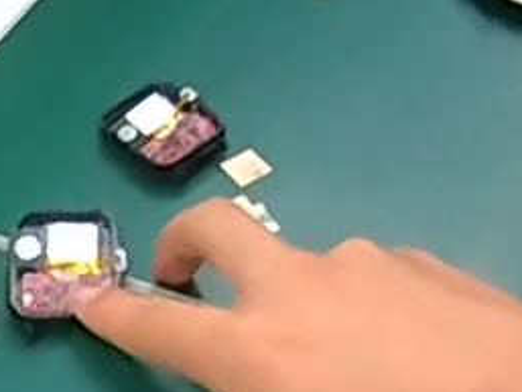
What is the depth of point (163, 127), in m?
0.450
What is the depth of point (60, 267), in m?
0.396
